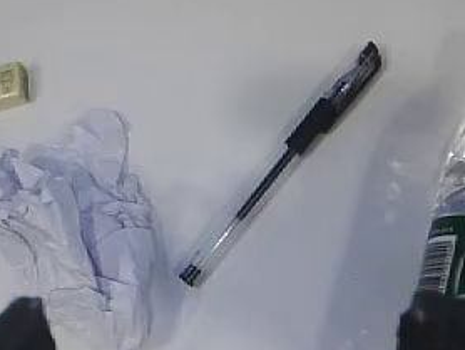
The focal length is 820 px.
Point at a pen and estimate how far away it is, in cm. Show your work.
Location: (348, 86)
Opposite edges: (184, 281), (379, 49)
Size in the image = √((379 - 184)² + (281 - 49)²) = 303 px
Real size ≈ 14.8 cm
Depth = focal length × real size / size in the image = 820 × 14.8 / 303 = 40.1 cm
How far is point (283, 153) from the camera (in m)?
0.41
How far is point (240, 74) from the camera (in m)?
0.43
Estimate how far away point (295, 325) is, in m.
0.37
